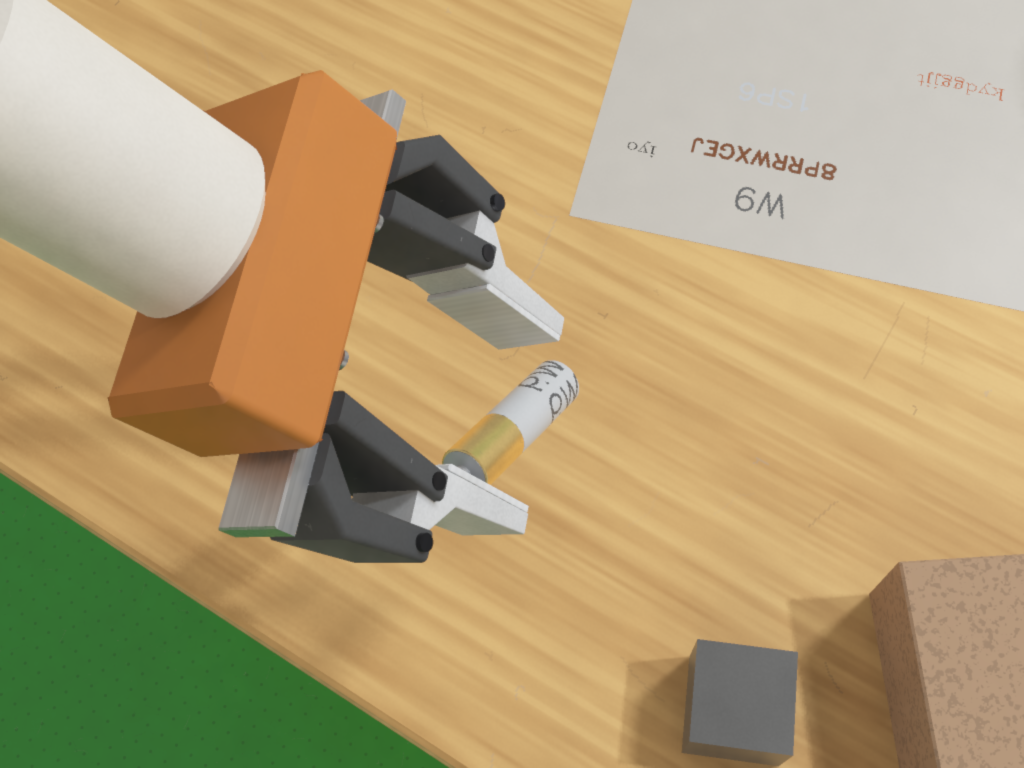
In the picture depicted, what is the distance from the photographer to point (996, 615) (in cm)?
36.3

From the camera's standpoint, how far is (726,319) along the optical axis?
45.3 centimetres

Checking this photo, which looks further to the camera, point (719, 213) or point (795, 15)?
point (795, 15)

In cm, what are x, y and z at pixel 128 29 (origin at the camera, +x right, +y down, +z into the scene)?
(-16.5, -15.2, 52.1)

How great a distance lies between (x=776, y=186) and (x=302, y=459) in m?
0.278

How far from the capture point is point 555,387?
13.30 inches

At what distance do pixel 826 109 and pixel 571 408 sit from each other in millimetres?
166

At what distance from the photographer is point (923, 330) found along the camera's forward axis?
448mm

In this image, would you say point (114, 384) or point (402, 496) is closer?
point (114, 384)

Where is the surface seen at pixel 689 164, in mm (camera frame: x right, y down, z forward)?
(70, -87, 481)

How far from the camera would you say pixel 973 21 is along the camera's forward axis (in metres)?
0.503

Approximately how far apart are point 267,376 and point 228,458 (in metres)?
0.208

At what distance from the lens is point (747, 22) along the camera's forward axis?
508 mm

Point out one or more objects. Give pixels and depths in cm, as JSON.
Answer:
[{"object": "block", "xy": [740, 703], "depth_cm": 37.0}]

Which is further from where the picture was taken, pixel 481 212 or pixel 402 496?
pixel 481 212

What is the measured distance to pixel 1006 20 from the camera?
1.650ft

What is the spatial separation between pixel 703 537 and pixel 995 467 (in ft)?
0.348

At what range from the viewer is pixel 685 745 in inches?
14.92
